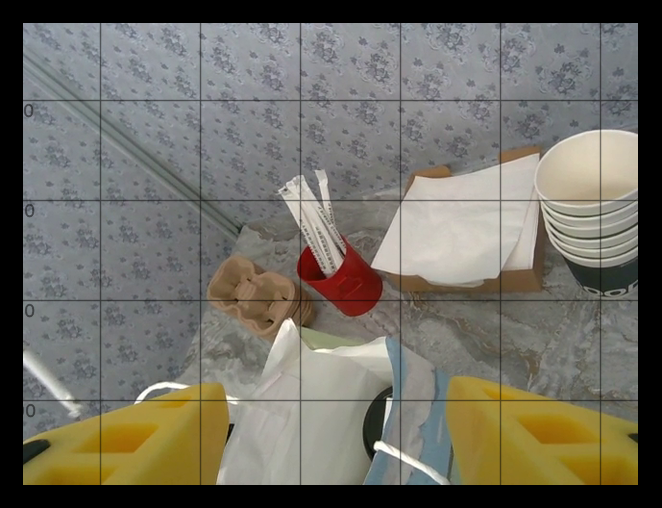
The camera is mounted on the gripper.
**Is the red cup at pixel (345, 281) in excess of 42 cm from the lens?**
yes

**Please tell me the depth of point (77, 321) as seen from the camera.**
75.2 cm

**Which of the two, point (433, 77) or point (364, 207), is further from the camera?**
point (364, 207)

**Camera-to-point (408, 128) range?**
65.9 cm

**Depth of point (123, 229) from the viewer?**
84.7 cm

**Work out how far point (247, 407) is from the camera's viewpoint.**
30.4 cm

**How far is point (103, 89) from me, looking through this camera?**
76.4 cm

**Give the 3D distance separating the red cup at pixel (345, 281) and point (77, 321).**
57.6 cm

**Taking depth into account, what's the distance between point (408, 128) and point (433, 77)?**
10.4 cm

